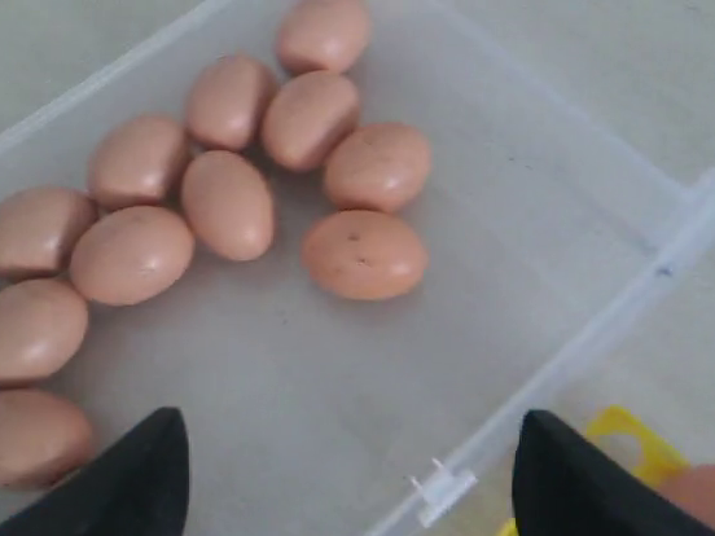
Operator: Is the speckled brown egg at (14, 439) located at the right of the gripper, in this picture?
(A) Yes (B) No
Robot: (B) No
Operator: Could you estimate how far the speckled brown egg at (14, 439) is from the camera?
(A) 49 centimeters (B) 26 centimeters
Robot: (B) 26 centimeters
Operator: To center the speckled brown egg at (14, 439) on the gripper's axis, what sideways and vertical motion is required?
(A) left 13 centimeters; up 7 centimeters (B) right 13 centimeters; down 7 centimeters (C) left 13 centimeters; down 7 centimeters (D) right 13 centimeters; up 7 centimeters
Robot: (C) left 13 centimeters; down 7 centimeters
